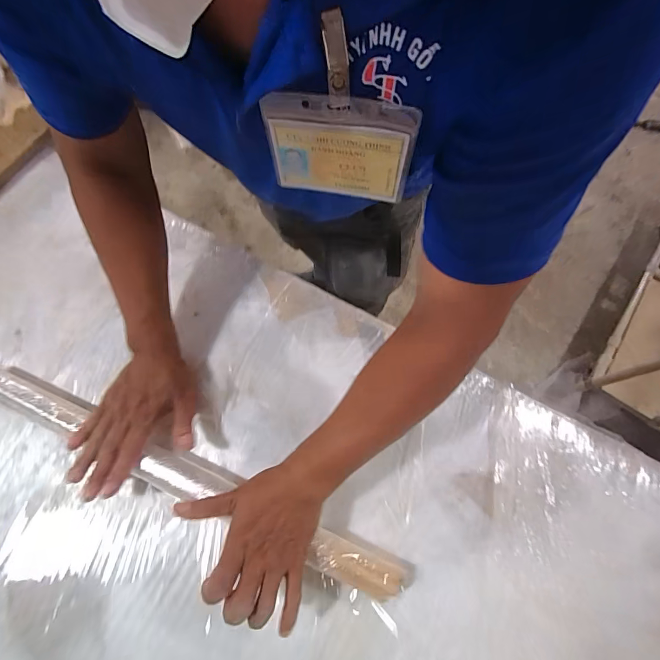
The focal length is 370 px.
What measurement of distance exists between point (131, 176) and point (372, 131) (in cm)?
32.2

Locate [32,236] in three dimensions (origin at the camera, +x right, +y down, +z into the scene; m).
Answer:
(-0.486, -0.153, 0.605)

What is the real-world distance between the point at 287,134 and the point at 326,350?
13.60 inches

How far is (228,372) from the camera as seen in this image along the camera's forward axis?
1.736ft

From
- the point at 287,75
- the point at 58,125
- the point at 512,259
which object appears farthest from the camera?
the point at 58,125

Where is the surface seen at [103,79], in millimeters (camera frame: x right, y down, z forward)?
(-166, -185, 273)

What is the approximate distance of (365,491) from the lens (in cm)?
48.9

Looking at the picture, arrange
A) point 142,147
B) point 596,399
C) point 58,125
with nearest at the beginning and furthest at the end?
1. point 58,125
2. point 142,147
3. point 596,399

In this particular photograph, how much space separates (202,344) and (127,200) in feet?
0.690

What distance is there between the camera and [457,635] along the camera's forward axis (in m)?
0.420

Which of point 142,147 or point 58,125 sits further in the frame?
point 142,147

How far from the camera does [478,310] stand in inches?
11.95

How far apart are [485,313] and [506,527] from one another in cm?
31.9

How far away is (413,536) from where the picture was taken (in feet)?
1.511

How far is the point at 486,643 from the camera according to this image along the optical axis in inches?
16.46

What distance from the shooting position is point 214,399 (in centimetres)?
51.5

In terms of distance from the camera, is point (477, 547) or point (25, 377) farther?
point (25, 377)

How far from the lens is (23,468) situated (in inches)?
19.42

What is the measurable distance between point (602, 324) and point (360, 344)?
1.254m

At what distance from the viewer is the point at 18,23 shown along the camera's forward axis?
9.55 inches

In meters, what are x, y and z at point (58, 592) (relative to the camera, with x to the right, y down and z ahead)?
(-0.326, 0.315, 0.445)

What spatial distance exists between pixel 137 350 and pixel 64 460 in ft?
0.623

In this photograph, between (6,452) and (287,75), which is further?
(6,452)
